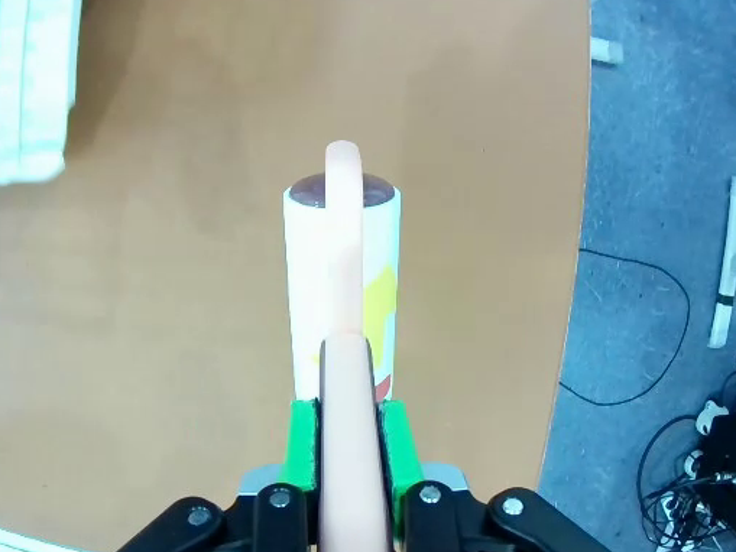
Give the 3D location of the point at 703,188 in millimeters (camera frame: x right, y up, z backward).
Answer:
(861, 239, -1146)

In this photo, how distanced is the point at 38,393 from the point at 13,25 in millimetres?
328

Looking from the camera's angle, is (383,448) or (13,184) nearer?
(383,448)

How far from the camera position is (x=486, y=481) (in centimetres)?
43.2

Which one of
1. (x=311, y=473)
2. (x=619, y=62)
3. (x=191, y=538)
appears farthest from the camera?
(x=619, y=62)

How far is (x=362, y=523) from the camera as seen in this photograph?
0.108 metres

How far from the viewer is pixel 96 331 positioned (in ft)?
1.351

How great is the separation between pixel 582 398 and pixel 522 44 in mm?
1042

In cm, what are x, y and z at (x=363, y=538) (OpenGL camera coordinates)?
(-0.1, -5.7, -10.5)

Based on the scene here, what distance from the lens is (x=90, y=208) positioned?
0.398 meters

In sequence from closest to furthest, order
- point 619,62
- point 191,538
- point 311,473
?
point 191,538 < point 311,473 < point 619,62

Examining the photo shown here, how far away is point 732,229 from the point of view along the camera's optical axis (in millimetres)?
1146

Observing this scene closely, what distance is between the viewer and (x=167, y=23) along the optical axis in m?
0.379

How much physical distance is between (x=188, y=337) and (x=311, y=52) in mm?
250

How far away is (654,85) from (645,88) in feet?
0.098

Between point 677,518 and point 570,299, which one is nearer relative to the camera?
point 570,299

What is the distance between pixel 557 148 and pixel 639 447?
116.4cm

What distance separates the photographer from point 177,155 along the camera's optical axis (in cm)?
39.5

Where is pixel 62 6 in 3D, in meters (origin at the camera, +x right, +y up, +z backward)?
(-0.222, 0.203, -0.304)

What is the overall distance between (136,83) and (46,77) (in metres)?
0.084

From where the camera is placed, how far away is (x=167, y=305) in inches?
16.15

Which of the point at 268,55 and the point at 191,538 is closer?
the point at 191,538

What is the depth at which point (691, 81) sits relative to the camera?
1.109 meters
